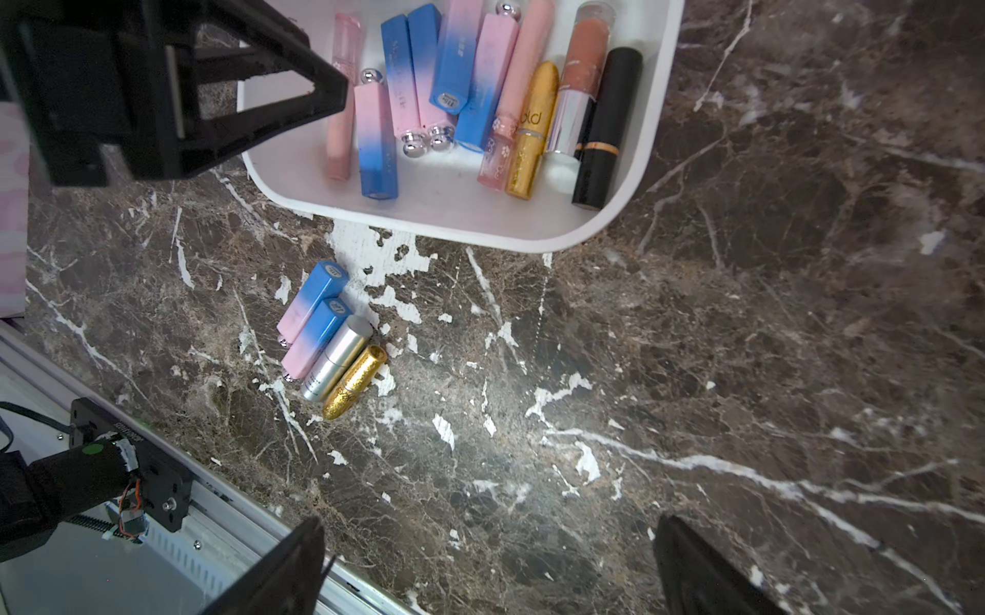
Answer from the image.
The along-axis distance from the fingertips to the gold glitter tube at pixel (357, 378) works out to 15.5cm.
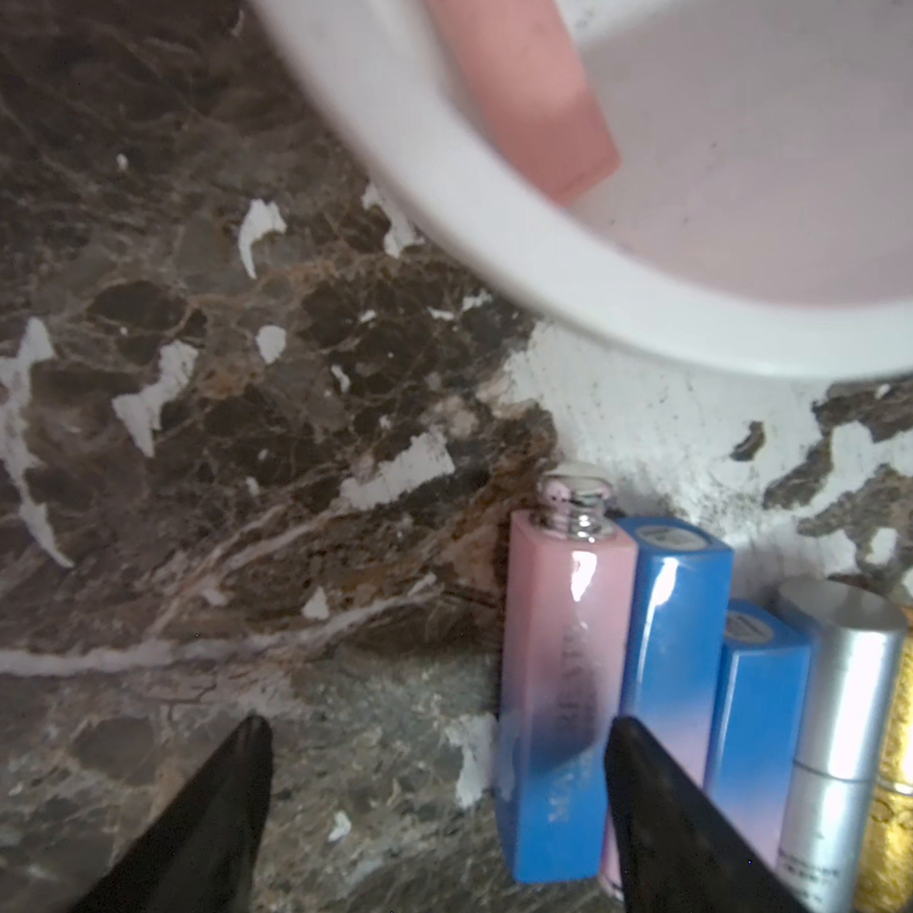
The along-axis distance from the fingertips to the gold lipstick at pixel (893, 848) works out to 0.6cm.
